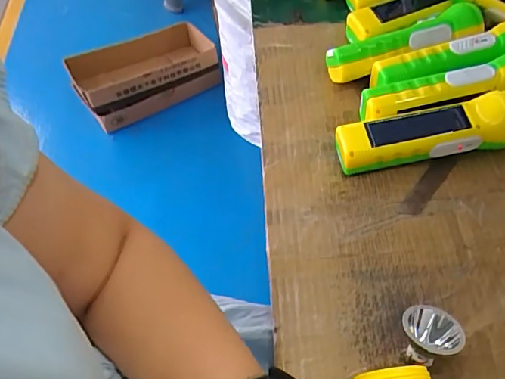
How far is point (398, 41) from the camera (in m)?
0.464
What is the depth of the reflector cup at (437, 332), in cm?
33.2
